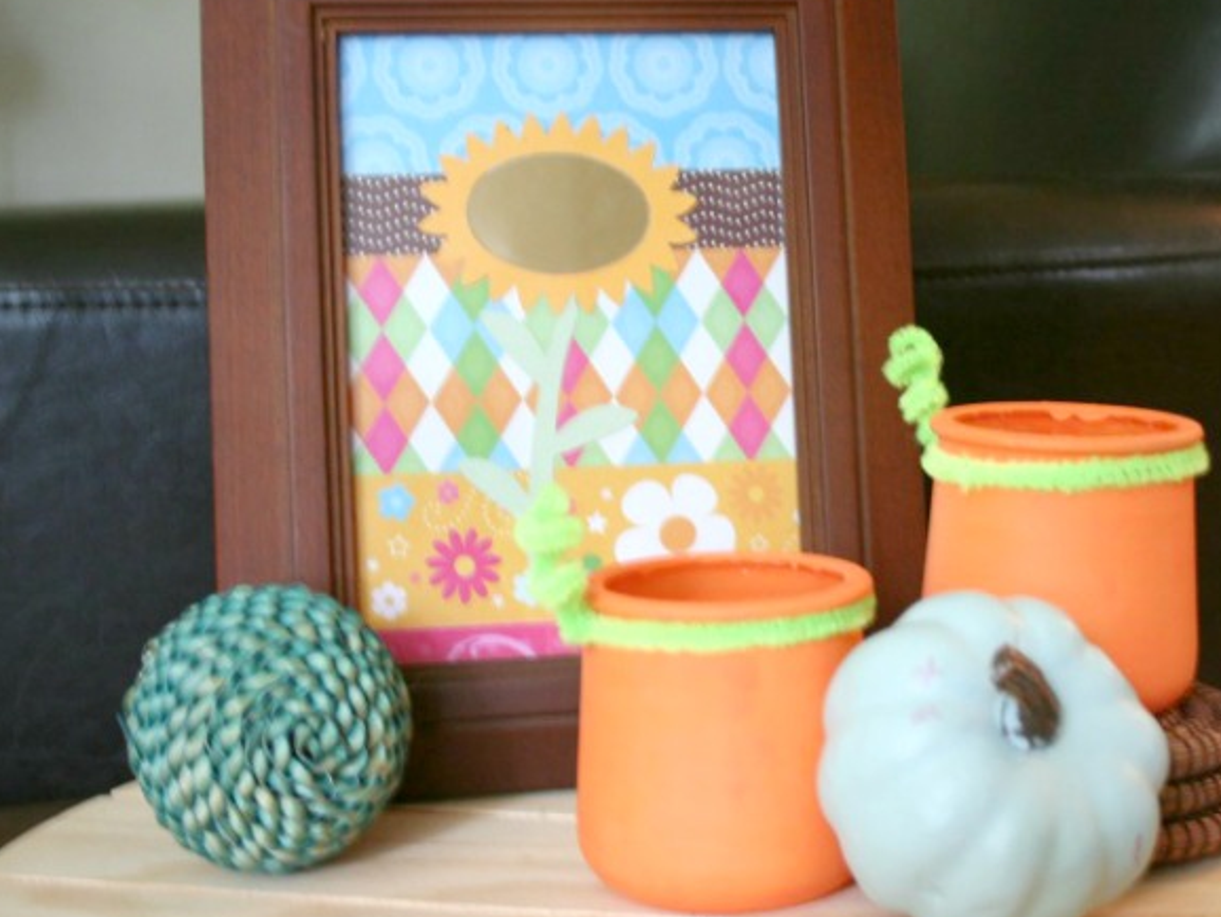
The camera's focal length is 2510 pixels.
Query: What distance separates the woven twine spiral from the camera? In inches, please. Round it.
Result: 25 in
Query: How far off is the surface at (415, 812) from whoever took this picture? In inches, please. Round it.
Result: 28 in
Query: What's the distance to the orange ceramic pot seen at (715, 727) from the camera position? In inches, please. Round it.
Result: 24 in
